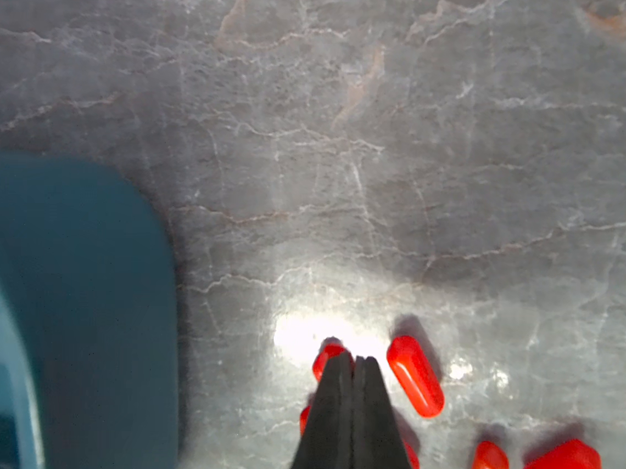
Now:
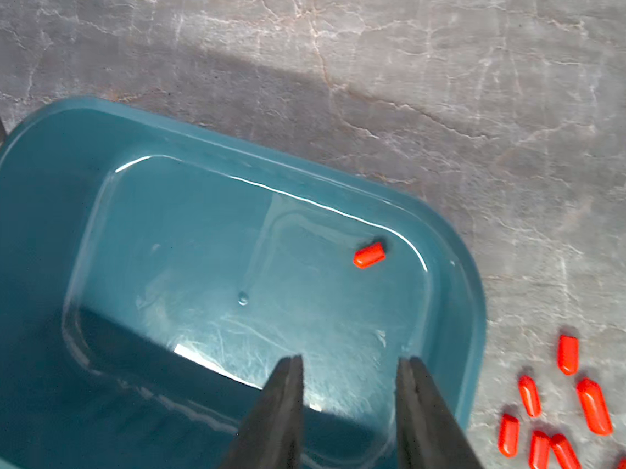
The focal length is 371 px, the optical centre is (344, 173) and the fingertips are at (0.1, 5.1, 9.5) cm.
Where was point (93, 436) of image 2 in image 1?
out of view
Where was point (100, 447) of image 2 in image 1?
out of view
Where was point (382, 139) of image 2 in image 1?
[56, 41]
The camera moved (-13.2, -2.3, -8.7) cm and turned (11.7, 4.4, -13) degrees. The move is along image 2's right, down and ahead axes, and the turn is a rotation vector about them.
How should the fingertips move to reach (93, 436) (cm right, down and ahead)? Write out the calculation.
In image 1: out of view, so can't triangulate
Estimated depth ≈ 19.2 cm
Right of the camera ≈ -13.1 cm
Down from the camera ≈ 12.8 cm
From the fingertips = (right, down, depth) − fingertips = (-13.1, 12.8, 19.2) − (0.1, 5.1, 9.5) = (-13.2, 7.7, 9.7) cm
Between the fingers? no
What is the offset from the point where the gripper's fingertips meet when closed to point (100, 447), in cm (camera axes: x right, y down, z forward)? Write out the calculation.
In image 1: out of view, so can't triangulate
Estimated depth ≈ 18.7 cm
Right of the camera ≈ -12.4 cm
Down from the camera ≈ 13.0 cm
From the fingertips = (right, down, depth) − fingertips = (-12.4, 13.0, 18.7) − (0.1, 5.1, 9.5) = (-12.5, 7.9, 9.2) cm
Between the fingers? no
